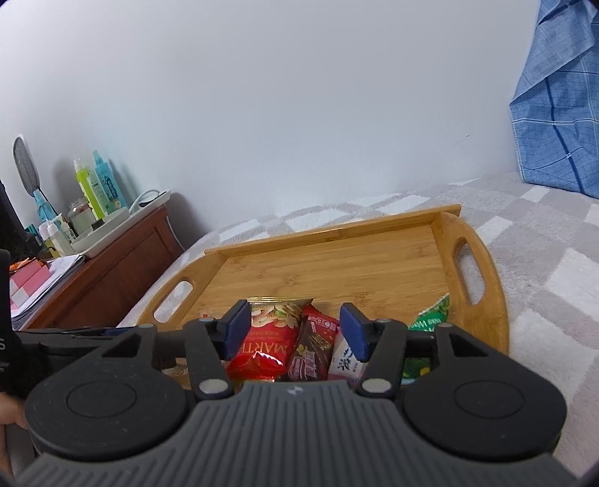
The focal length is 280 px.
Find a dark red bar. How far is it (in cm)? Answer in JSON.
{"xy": [312, 346], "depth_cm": 18.7}
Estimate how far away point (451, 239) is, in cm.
25.1
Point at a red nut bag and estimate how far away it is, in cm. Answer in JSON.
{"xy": [268, 343], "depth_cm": 19.5}
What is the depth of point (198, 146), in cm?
60.4
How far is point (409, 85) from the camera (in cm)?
43.2
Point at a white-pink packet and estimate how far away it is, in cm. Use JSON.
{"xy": [343, 359], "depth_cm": 17.0}
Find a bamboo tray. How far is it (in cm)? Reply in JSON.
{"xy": [337, 270], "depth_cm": 30.5}
